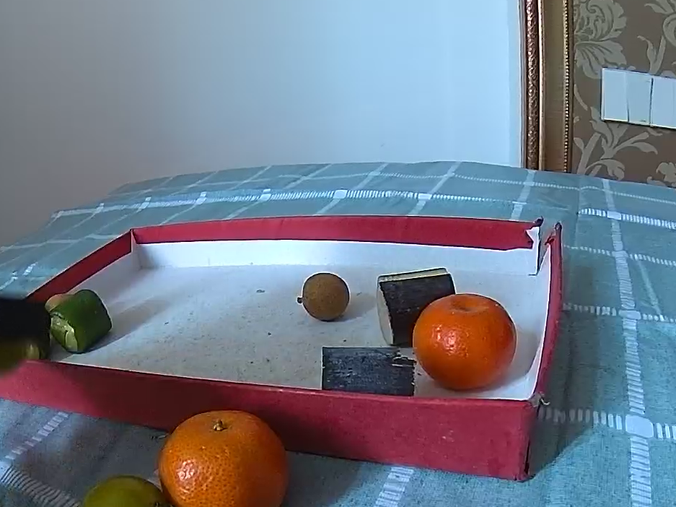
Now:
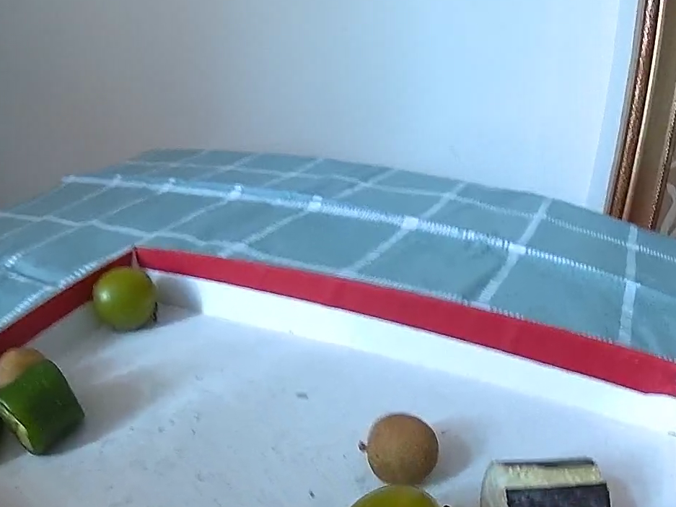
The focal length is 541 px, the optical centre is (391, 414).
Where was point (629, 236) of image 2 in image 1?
[527, 177]
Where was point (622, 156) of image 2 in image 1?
[528, 121]
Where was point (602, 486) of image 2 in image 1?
[447, 276]
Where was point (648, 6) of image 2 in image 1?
out of view
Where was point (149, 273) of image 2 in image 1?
[144, 245]
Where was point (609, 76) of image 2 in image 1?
[508, 55]
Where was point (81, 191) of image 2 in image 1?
[72, 220]
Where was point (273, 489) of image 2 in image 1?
[243, 335]
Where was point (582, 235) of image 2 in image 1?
[485, 182]
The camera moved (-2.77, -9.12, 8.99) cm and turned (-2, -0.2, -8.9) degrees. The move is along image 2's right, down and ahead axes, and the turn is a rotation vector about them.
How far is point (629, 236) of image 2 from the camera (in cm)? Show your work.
Match in image 1: (527, 177)
Lens distortion: too large to triangulate
Depth ≈ 45.1 cm
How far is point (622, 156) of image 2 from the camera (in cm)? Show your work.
Match in image 1: (528, 121)
Lens distortion: too large to triangulate
Depth ≈ 62.0 cm
